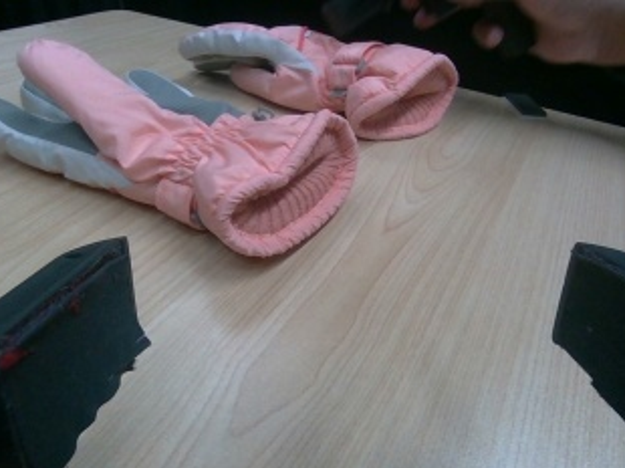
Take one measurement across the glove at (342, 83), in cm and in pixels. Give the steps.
Real span ≈ 22.2 cm
Endpoints: (182, 55), (448, 103)
Apparent span = √((448 − 182)² + (103 − 55)²) = 270 px
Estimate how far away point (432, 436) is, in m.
0.140
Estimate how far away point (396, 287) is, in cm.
19.2
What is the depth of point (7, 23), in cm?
134.1
